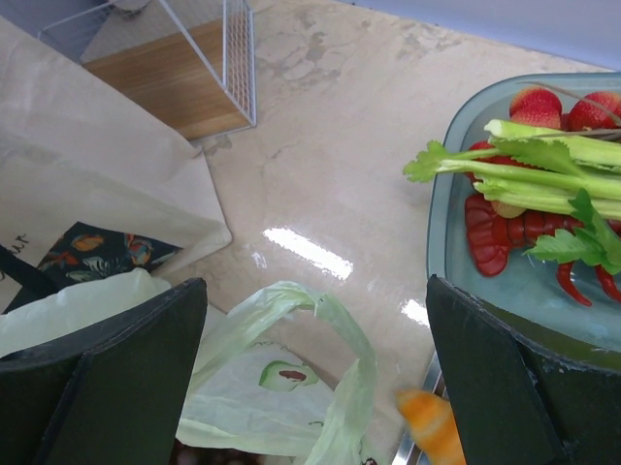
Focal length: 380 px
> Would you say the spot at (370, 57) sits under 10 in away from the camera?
no
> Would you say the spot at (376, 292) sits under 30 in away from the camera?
yes
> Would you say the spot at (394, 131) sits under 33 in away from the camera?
yes
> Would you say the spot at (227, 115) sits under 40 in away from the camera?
yes
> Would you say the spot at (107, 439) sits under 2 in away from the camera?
no
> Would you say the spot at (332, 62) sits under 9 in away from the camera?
no
